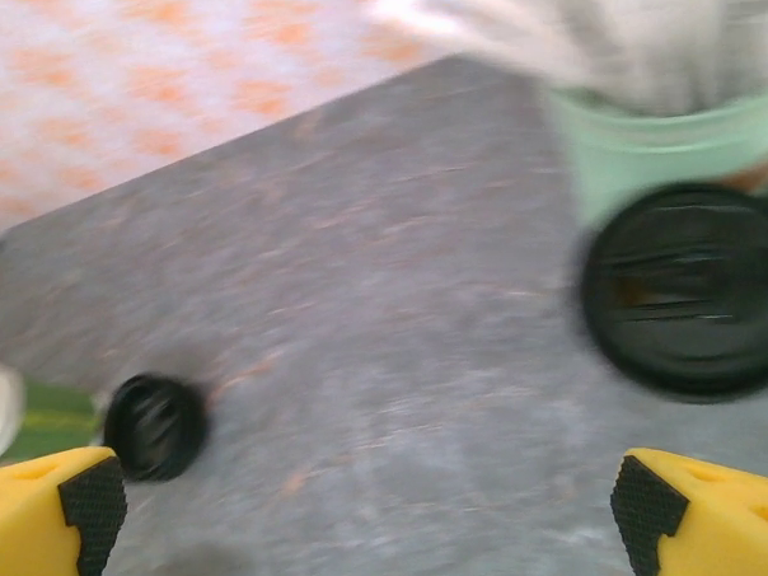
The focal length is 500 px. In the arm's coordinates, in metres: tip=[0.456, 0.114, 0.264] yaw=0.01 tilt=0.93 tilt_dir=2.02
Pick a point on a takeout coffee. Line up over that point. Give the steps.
Takeout coffee: pixel (677, 290)
Going straight down, the gripper lands at: (571, 470)
Offset right in the picture ≈ 0.065 m
Offset up in the picture ≈ 0.063 m
Picture right, in the arm's axes = (cos(yaw), sin(yaw)) = (cos(0.01), sin(0.01)) = (1.000, 0.010)
Picture up, in the arm's axes = (-sin(yaw), cos(yaw)) = (-0.010, 1.000)
Move = offset right · picture right + offset up · picture up = 0.065 · (1.000, 0.010) + 0.063 · (-0.010, 1.000) = (0.064, 0.064) m
New position = tip + move = (0.456, 0.114) + (0.064, 0.064) = (0.520, 0.178) m
Length of the move = √(0.064² + 0.064²) = 0.091 m
Already lined up (within 0.02 m)? 0.091 ≥ 0.02, so no
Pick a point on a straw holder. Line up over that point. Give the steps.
Straw holder: pixel (641, 144)
Going straight down, the gripper lands at: (571, 470)
Offset right in the picture ≈ 0.062 m
Offset up in the picture ≈ 0.117 m
Picture right, in the arm's axes = (cos(yaw), sin(yaw)) = (cos(0.01), sin(0.01)) = (1.000, 0.010)
Picture up, in the arm's axes = (-sin(yaw), cos(yaw)) = (-0.010, 1.000)
Move = offset right · picture right + offset up · picture up = 0.062 · (1.000, 0.010) + 0.117 · (-0.010, 1.000) = (0.061, 0.118) m
New position = tip + move = (0.456, 0.114) + (0.061, 0.118) = (0.517, 0.232) m
Length of the move = √(0.061² + 0.118²) = 0.133 m
Already lined up (within 0.02 m)? 0.133 ≥ 0.02, so no
